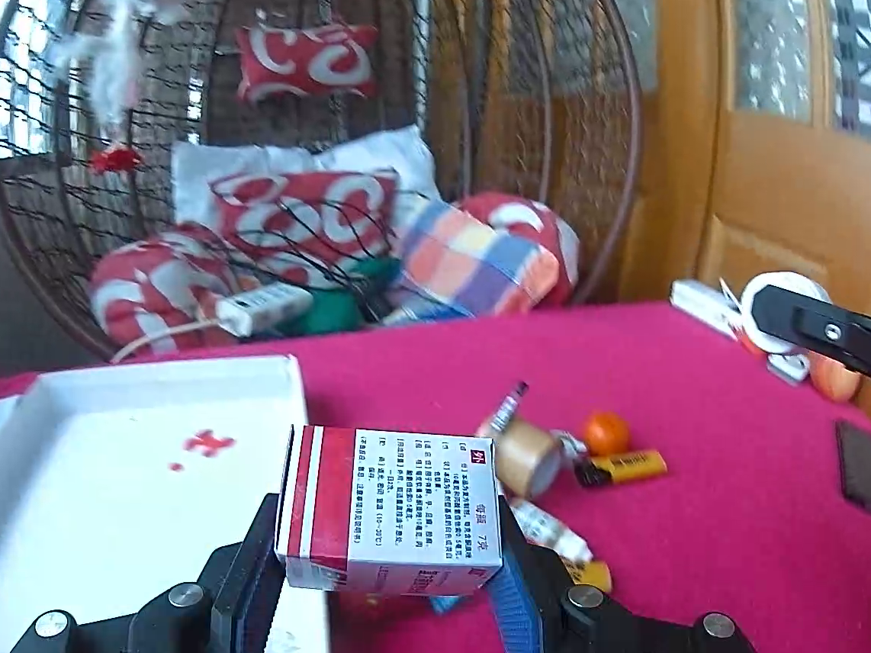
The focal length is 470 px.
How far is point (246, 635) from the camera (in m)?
0.07
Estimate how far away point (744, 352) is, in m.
0.52
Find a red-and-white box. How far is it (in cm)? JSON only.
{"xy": [381, 510], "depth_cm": 9.9}
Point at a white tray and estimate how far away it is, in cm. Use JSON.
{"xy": [85, 510], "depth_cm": 27.9}
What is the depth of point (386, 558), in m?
0.09
